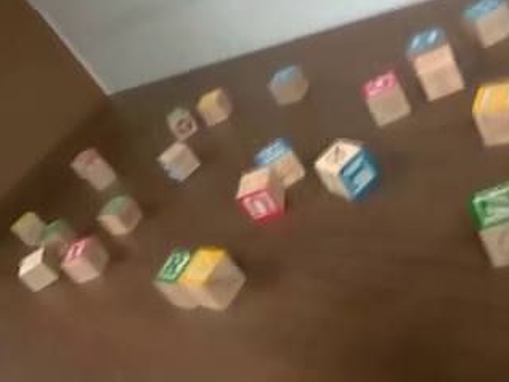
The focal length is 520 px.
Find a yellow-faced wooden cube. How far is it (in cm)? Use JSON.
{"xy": [503, 105], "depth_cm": 34.9}
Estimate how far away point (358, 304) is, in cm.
32.1
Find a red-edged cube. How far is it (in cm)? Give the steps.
Location: (260, 186)
Edges: (260, 169), (260, 219)
Size in the image = 219 - 169 = 50 px
Physical size ≈ 4.2 cm
Distance = focal length × physical size / size in the image = 520 × 4.2 / 50 = 43.7 cm
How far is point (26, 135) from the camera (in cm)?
103.9
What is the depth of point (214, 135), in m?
0.652
